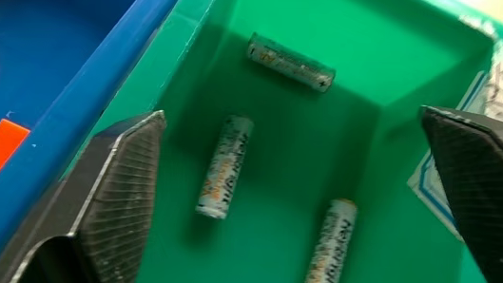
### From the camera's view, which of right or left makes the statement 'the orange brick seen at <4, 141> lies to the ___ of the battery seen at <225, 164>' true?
left

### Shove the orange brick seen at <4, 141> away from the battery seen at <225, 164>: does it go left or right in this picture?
left

